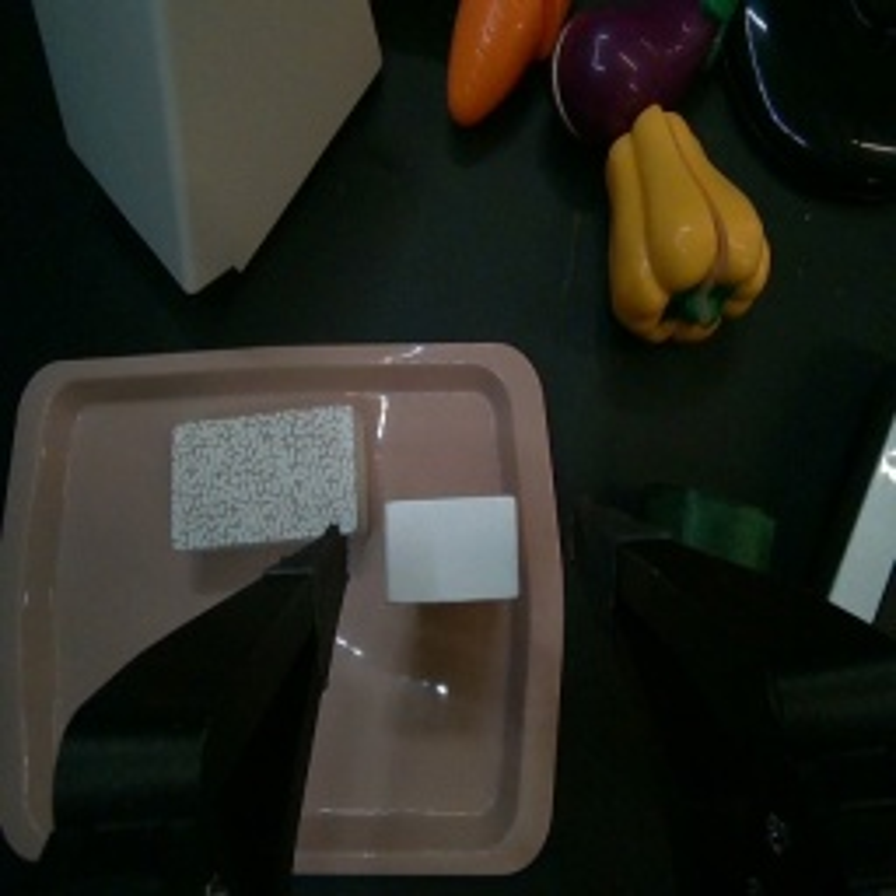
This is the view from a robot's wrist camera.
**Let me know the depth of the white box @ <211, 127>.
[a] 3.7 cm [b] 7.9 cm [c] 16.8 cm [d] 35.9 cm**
c

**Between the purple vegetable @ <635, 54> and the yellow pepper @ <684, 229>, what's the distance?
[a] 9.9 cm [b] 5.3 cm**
b

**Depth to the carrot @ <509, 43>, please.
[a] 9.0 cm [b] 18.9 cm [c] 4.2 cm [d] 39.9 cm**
b

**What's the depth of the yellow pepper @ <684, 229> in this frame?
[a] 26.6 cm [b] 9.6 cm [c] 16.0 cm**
c

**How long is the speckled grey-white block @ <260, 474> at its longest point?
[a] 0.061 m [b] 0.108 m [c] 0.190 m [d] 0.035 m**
a

